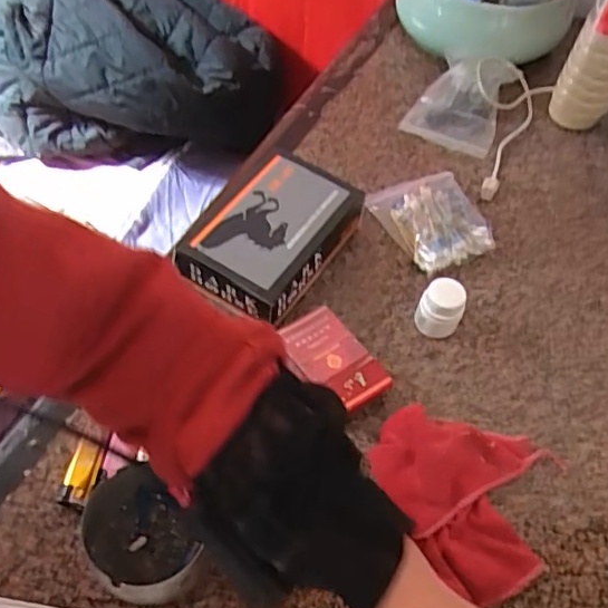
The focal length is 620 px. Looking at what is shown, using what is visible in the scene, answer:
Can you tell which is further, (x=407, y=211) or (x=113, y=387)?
(x=407, y=211)

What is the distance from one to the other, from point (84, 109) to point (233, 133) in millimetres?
252

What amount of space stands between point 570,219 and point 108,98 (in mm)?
727

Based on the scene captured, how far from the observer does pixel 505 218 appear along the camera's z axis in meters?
0.641

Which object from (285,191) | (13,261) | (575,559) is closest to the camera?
(13,261)

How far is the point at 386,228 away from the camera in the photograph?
623 mm

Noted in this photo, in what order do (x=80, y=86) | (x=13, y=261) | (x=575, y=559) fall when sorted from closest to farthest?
(x=13, y=261) < (x=575, y=559) < (x=80, y=86)

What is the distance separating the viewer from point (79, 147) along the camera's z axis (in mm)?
1063

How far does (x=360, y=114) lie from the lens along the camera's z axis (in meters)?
0.721

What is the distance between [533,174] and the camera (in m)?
0.676

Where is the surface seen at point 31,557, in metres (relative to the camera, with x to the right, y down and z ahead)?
(-0.191, 0.177, 0.418)

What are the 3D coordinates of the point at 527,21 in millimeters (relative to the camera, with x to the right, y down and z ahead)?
(252, -319, 741)

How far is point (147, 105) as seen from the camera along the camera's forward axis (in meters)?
1.003

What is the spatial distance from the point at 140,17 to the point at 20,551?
89.0 cm

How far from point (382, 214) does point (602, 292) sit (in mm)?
216

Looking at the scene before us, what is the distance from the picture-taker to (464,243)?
1.953ft

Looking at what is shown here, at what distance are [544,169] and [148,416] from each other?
54.0 centimetres

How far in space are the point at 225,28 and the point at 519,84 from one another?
56.1 cm

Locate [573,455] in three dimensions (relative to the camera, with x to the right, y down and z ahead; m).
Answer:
(0.211, 0.119, 0.494)

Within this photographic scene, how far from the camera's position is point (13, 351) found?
279 millimetres

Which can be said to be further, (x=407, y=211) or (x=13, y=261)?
(x=407, y=211)

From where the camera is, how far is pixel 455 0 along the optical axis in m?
0.725
